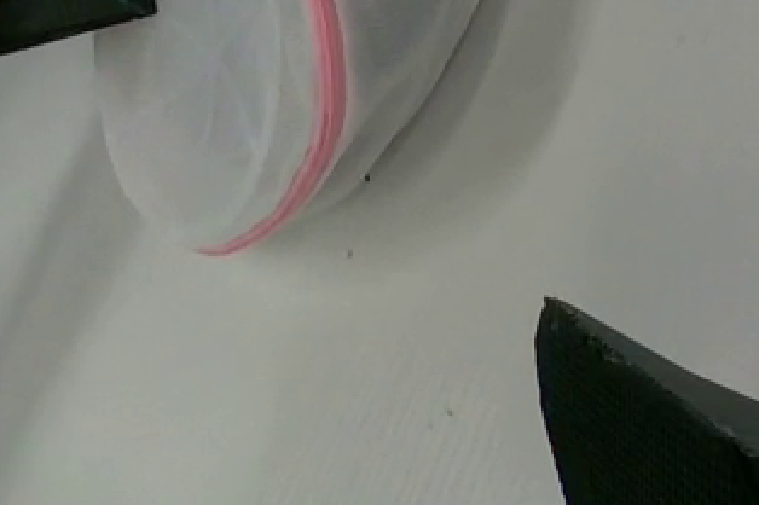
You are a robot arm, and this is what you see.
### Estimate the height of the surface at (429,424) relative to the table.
About 0.0 centimeters.

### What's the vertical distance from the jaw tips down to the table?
About 17.5 centimeters.

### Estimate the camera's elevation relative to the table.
About 27.8 centimeters.

